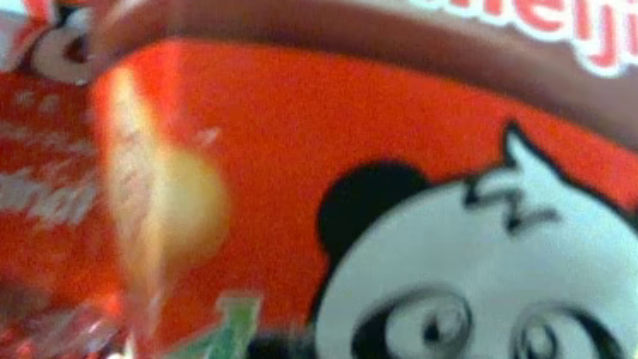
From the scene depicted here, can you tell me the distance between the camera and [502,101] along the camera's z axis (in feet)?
0.21

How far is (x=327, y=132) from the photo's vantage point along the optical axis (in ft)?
0.20

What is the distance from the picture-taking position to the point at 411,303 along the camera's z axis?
61 millimetres

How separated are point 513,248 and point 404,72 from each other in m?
0.02

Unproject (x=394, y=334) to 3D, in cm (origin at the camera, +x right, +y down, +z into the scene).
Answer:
(0.8, 1.7, 6.1)

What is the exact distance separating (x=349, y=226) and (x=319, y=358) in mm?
15

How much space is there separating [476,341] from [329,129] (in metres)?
0.03

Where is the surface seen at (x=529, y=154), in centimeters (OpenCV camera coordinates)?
(2.4, -0.3, 6.5)

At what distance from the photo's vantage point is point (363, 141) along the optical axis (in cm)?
6.2

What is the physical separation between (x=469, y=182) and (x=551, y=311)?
0.058 ft

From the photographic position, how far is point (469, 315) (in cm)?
6.2

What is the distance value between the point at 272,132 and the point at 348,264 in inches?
0.66

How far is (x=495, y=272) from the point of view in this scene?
62mm

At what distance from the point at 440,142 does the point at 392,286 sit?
17mm

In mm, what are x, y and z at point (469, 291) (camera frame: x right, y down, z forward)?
(17, 13, 62)

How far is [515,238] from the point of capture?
0.06 meters

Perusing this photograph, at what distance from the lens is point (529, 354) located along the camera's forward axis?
63mm

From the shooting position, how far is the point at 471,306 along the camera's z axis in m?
0.06
